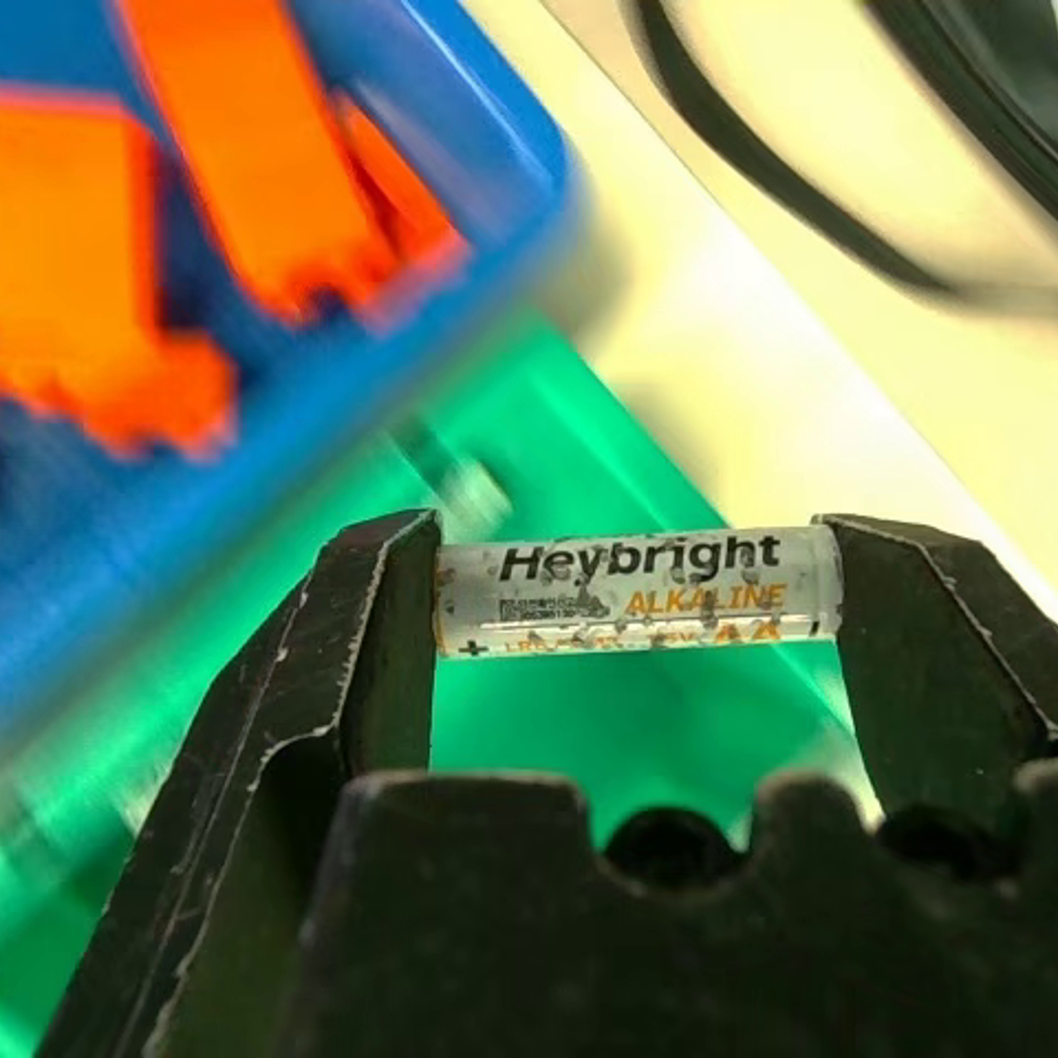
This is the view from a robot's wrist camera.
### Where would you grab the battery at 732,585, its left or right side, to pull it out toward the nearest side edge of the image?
right

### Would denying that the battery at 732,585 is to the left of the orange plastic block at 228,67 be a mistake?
no

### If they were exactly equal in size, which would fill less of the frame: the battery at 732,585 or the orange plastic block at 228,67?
the orange plastic block

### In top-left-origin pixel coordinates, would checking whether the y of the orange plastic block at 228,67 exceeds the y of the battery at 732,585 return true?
no

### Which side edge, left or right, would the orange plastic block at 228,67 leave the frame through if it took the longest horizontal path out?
right

